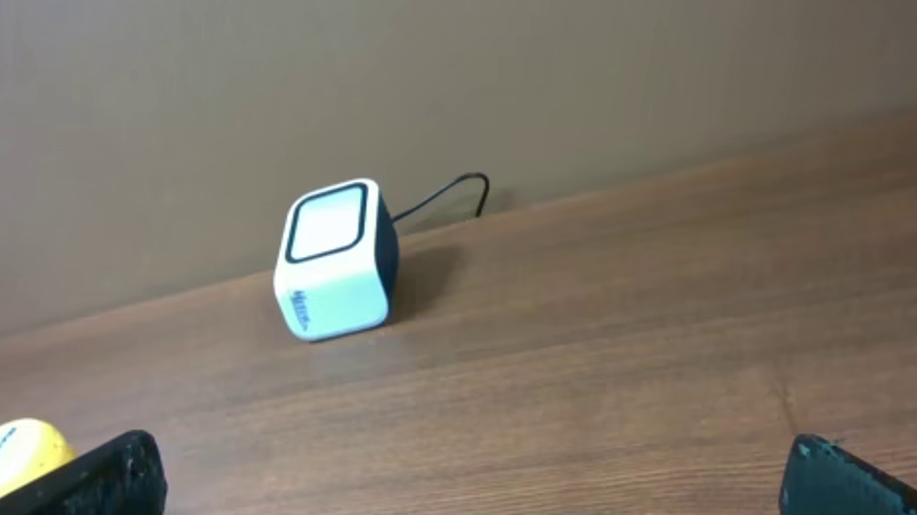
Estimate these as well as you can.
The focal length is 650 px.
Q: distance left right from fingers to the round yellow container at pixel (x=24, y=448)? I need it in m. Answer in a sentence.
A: Lining my fingers up with the round yellow container at pixel (x=24, y=448) takes a sideways move of 0.240 meters to the left.
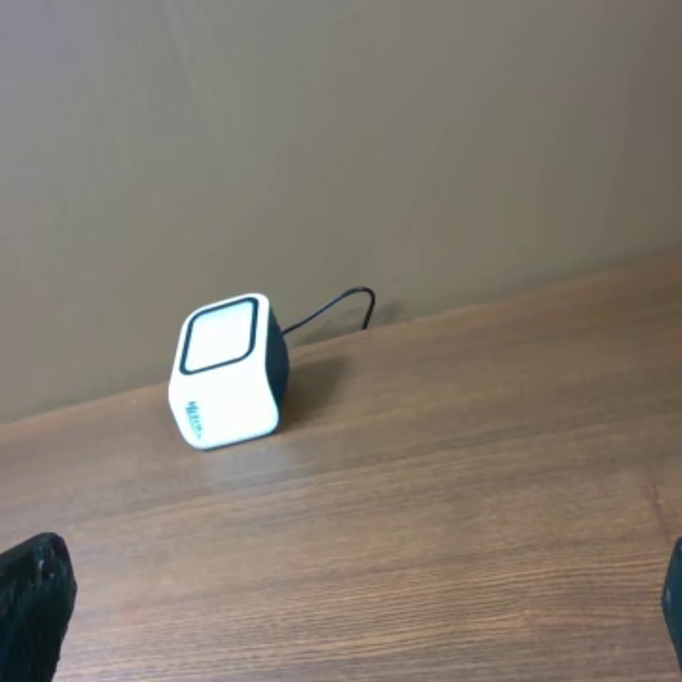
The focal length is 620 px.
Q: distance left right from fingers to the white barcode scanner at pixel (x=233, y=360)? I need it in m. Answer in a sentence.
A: Lining my fingers up with the white barcode scanner at pixel (x=233, y=360) takes a sideways move of 0.115 meters to the left.
